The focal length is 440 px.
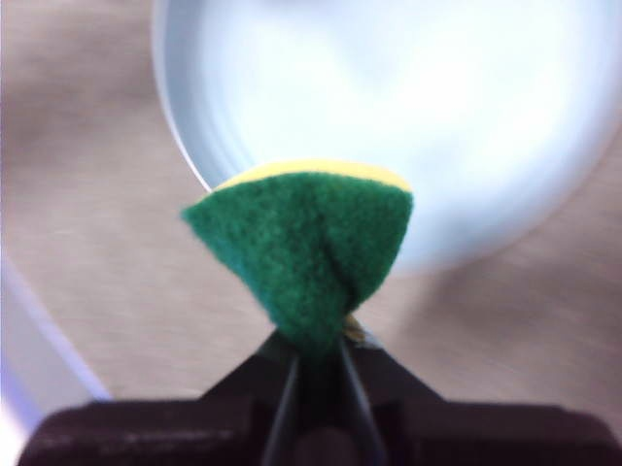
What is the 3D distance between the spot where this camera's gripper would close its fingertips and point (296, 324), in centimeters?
3.0

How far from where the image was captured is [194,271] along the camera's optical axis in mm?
275

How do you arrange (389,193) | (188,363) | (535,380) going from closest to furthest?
(389,193), (535,380), (188,363)

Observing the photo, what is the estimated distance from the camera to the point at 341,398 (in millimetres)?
99

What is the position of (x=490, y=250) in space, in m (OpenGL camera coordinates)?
(0.100, -0.011, -0.256)

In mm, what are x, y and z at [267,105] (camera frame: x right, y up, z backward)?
(-32, 80, -278)

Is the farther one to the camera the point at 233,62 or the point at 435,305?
the point at 233,62

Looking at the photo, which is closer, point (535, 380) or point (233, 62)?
point (535, 380)

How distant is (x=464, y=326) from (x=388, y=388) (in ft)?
0.59

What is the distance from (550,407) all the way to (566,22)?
26.6 cm

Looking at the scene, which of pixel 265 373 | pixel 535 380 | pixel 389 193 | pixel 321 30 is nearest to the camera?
pixel 265 373

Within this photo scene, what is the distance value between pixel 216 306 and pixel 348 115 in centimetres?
14.6

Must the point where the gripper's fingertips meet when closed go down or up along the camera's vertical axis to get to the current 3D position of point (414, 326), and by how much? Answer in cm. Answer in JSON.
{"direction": "down", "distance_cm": 2.9}

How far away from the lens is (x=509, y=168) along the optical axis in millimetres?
258

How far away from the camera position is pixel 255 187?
0.363ft

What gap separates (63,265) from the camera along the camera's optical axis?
11.27 inches

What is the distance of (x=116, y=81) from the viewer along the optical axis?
1.030 feet

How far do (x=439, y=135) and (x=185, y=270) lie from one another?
17.9 centimetres

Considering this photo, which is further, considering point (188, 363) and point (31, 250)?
point (31, 250)

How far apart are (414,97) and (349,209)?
192mm

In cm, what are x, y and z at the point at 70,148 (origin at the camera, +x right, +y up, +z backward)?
(-17.2, 5.8, -30.6)

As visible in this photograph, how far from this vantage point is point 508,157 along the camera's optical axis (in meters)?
0.26

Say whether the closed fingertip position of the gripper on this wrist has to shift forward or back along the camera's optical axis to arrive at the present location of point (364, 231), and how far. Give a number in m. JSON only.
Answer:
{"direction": "back", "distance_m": 0.024}

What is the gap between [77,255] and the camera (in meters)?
0.29

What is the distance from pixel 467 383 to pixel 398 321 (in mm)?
49

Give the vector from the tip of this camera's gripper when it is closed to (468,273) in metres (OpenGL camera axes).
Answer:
(0.087, 0.002, -0.122)

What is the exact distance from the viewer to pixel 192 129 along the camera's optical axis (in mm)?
280
